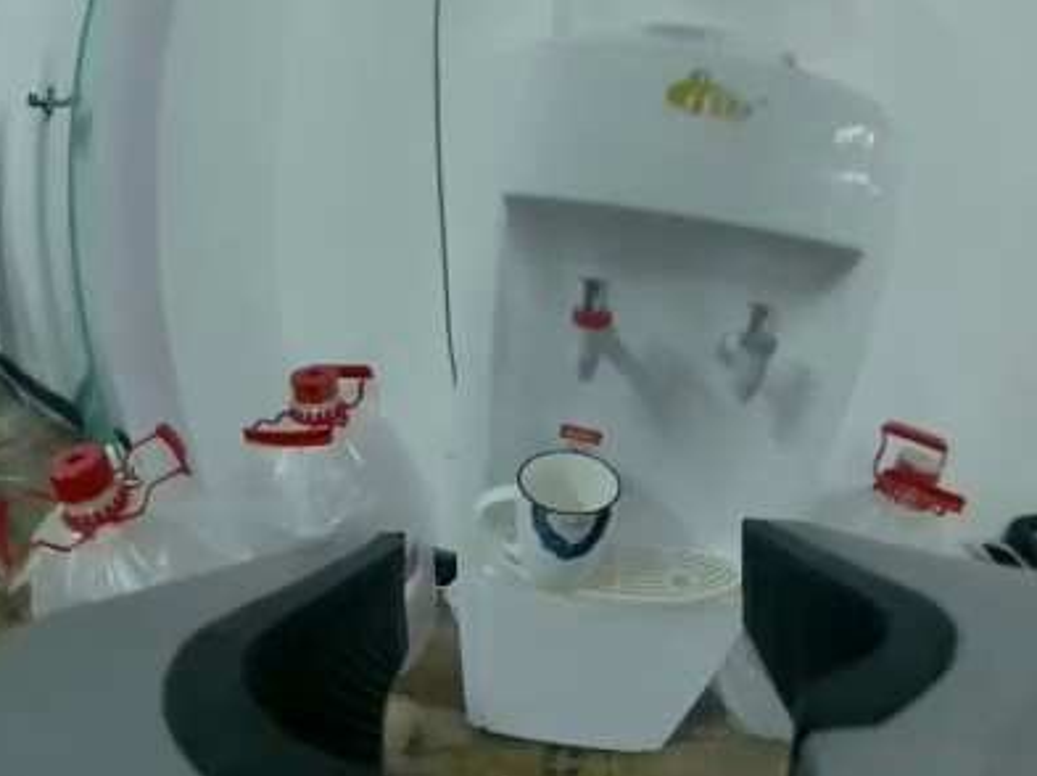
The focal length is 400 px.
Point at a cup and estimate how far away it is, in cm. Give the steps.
Pixel: (563, 500)
Edges: (520, 467), (599, 556)
Apparent size = √((599 − 520)² + (556 − 467)²) = 119 px
True size ≈ 8.8 cm
Distance = focal length × true size / apparent size = 400 × 8.8 / 119 = 29.6 cm
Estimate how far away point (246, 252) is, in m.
0.470
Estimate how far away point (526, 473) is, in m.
0.288
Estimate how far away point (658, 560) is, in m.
0.327
